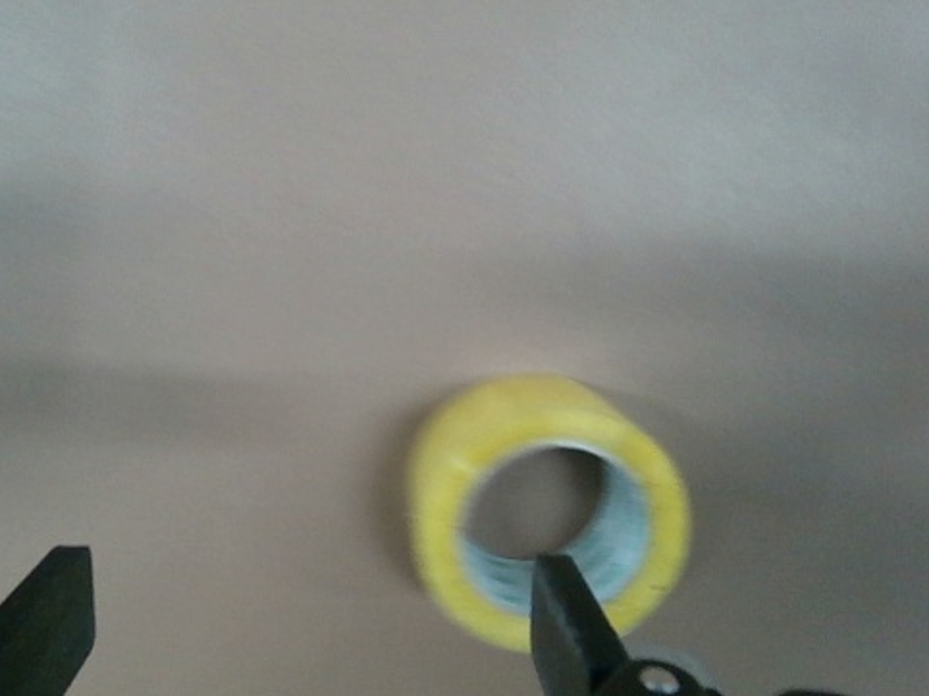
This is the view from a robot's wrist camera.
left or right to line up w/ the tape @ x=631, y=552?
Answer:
Right.
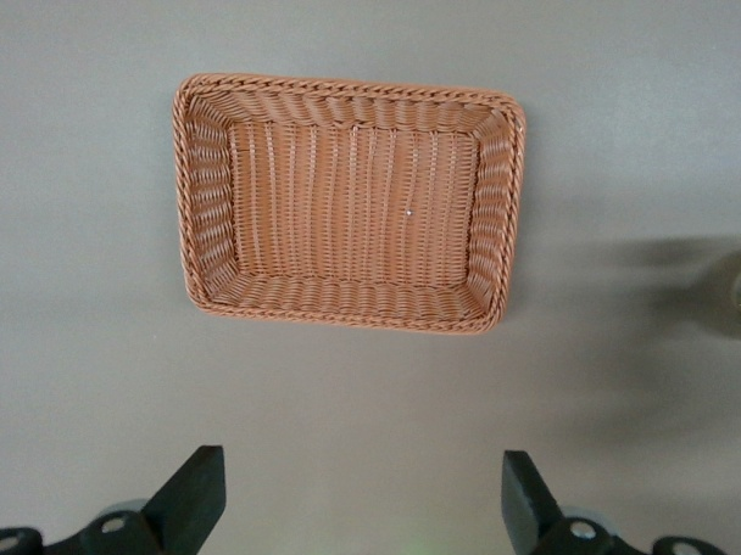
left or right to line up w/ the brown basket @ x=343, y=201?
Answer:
Left.
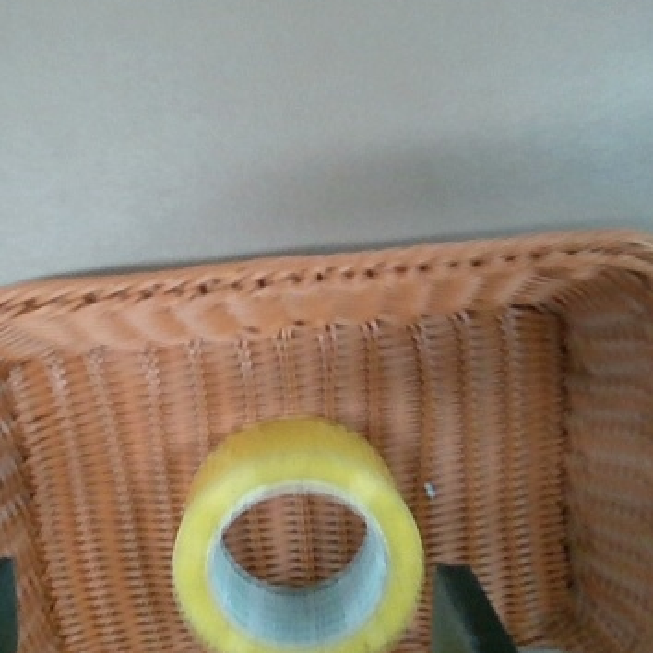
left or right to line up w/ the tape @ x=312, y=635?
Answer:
Right.
